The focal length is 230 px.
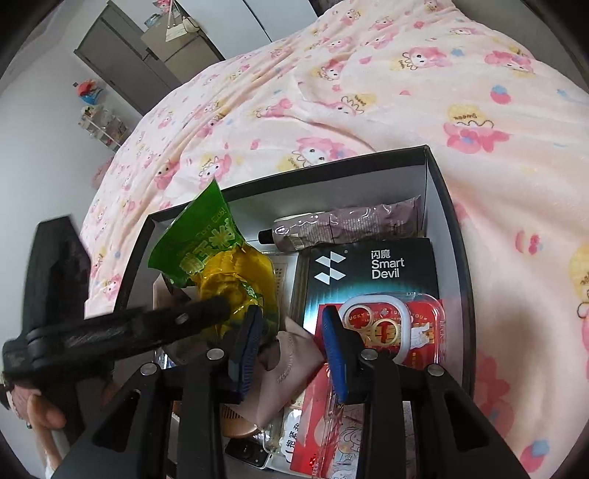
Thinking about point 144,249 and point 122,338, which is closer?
point 122,338

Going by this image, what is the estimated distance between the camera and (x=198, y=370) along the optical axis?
0.216 ft

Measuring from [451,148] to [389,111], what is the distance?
0.379 ft

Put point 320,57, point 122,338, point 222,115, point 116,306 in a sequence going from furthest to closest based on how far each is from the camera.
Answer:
point 222,115 → point 320,57 → point 116,306 → point 122,338

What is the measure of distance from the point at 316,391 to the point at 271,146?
12.82 inches

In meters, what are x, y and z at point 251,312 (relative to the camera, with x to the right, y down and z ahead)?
(-0.020, 0.029, 0.107)

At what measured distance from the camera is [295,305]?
0.184m

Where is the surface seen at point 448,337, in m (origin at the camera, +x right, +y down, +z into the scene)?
(0.096, 0.052, 0.108)

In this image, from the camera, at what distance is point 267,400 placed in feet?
0.461

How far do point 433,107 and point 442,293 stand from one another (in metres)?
0.226

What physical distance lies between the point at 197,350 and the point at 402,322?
6.22 inches

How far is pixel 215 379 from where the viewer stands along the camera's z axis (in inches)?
2.56

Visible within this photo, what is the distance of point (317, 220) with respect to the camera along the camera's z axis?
0.183 metres

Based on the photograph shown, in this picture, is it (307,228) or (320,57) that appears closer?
(307,228)

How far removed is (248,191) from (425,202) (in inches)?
5.58

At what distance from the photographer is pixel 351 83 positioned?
0.304m

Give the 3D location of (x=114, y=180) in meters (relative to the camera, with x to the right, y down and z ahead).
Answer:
(-0.807, -0.325, 0.762)

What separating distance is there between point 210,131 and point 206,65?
1.596m

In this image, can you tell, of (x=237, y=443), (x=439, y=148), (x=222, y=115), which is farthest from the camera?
(x=222, y=115)

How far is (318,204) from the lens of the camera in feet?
0.584

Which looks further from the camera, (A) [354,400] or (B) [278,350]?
(B) [278,350]

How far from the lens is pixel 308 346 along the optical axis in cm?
15.1

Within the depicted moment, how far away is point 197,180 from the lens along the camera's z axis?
388 mm
